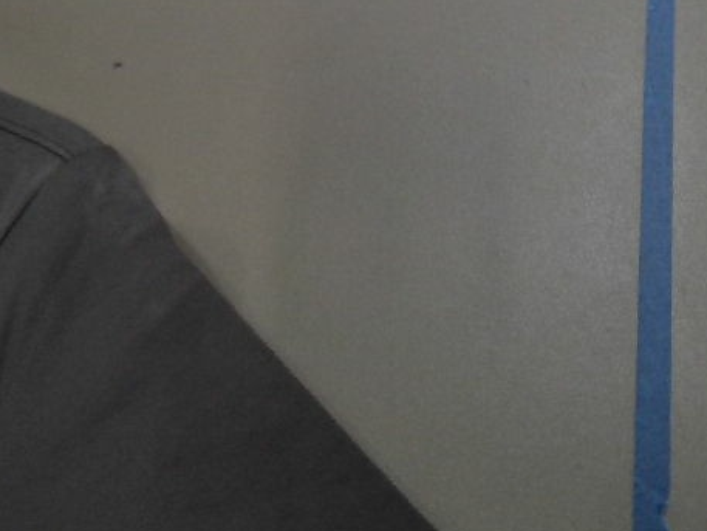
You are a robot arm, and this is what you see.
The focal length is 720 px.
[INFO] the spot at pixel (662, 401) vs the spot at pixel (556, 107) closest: The spot at pixel (662, 401).
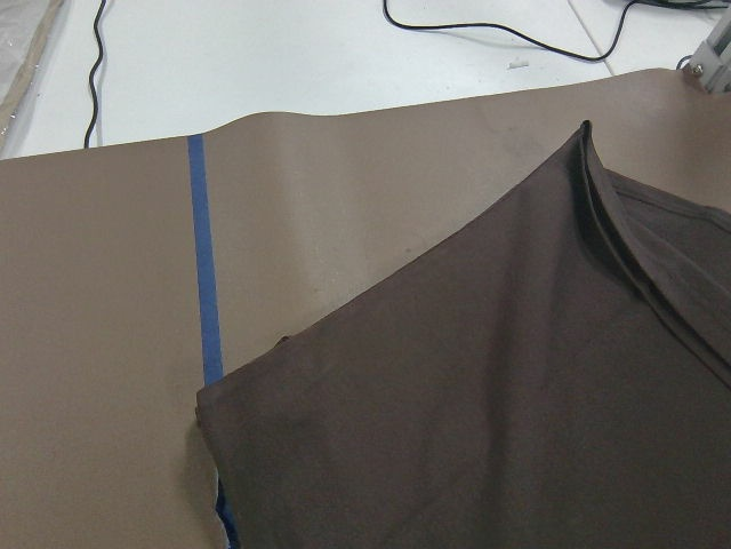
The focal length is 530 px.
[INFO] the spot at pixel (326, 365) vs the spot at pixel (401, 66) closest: The spot at pixel (326, 365).
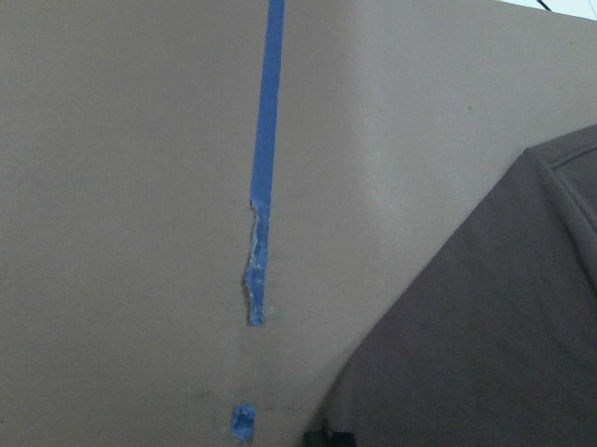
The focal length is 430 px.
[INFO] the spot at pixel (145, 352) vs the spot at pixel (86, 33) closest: The spot at pixel (145, 352).
